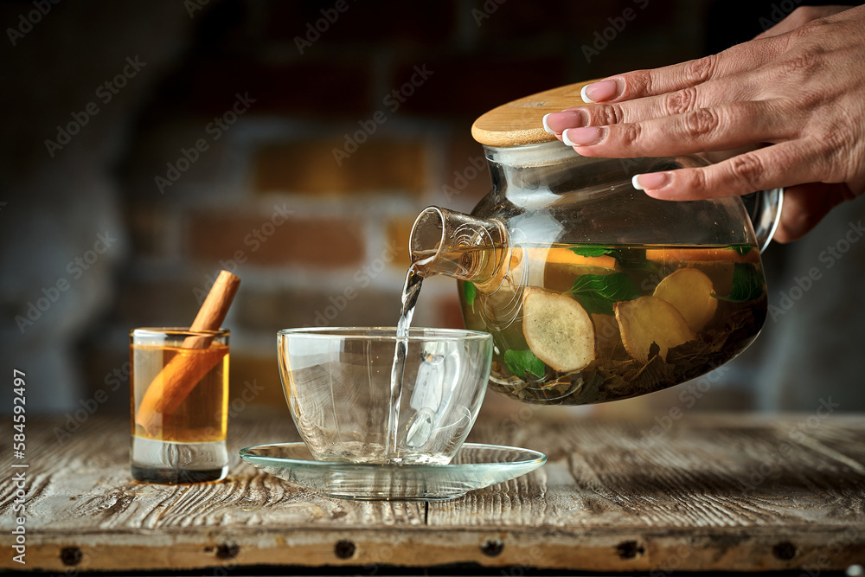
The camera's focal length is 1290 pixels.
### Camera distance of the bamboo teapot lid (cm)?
About 60 cm.

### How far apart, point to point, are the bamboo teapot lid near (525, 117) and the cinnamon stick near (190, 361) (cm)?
About 20 cm.

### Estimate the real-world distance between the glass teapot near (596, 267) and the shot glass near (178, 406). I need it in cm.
About 21 cm.

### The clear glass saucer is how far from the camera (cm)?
About 54 cm.

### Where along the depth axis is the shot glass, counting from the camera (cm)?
About 61 cm.

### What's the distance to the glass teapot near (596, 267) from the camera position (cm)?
About 58 cm.

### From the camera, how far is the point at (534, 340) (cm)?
About 59 cm.

